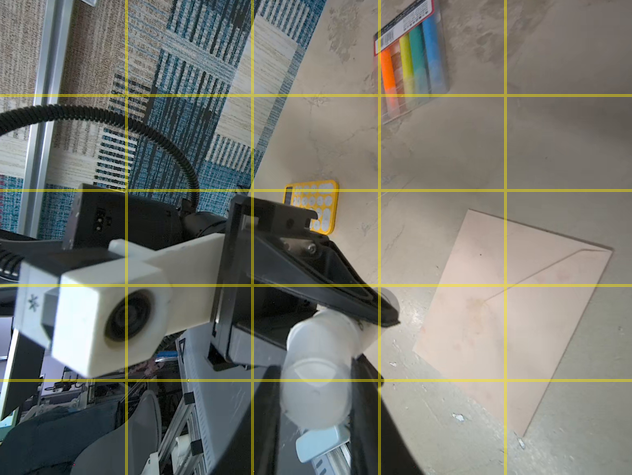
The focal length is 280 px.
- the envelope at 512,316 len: 6 in
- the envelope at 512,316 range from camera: 10 in
